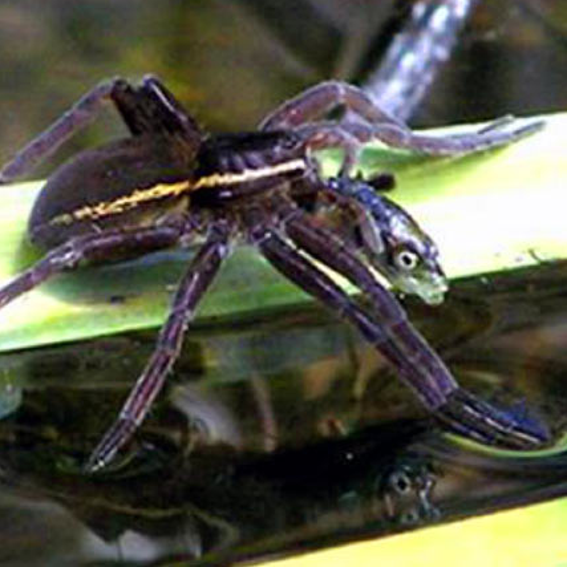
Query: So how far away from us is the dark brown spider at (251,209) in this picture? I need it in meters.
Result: 0.200
